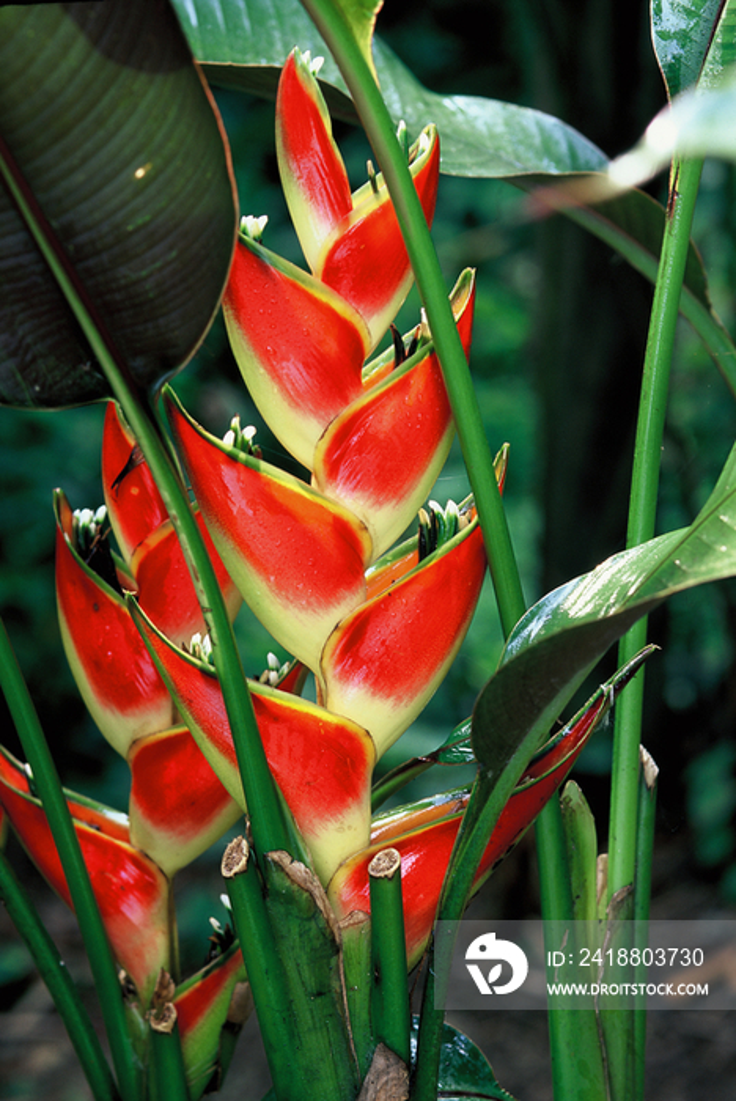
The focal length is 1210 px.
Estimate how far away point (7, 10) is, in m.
0.422
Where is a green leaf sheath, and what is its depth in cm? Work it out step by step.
Pixel: (389, 955)
Opposite edges: (384, 851), (404, 1062)
Size in pixels = √((404 − 384)² + (1062 − 851)²) = 212 px
True size ≈ 8.7 cm
Distance = focal length × true size / size in pixels = 1210 × 8.7 / 212 = 49.7 cm
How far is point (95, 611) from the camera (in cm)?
55.4
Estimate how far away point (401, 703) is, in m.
0.522
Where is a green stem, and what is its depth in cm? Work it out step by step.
Pixel: (647, 507)
Opposite edges: (609, 897), (684, 161)
Size in pixels = √((684 − 609)² + (897 − 161)²) = 740 px
True size ≈ 35.1 cm
Distance = focal length × true size / size in pixels = 1210 × 35.1 / 740 = 57.4 cm
